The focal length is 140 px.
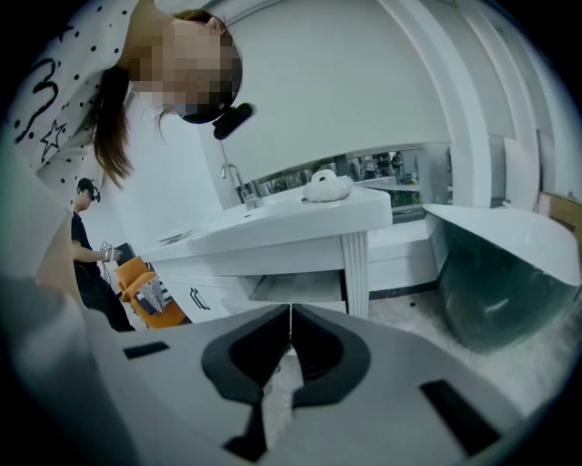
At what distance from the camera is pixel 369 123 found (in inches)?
23.44

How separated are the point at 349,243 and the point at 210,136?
110.9cm

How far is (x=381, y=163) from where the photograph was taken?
1108mm

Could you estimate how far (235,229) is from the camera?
0.251 metres

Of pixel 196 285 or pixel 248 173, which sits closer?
pixel 196 285

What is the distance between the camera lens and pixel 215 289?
0.427 meters

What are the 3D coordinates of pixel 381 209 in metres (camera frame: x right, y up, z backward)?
(0.128, 0.035, -0.177)

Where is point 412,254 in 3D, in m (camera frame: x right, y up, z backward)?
(0.700, -0.119, -0.653)

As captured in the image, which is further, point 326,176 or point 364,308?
point 326,176

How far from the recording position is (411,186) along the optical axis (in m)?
1.094

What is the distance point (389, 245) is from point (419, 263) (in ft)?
0.881

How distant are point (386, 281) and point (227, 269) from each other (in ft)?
2.991

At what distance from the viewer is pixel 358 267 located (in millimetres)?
259

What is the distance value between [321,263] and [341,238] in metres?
0.068

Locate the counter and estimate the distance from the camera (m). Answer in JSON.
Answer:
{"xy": [272, 224], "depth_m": 0.228}

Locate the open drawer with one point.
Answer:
(299, 286)

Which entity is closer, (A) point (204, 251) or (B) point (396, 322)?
(A) point (204, 251)

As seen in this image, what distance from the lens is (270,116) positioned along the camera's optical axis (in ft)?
2.298

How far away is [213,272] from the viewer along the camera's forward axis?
0.385 metres
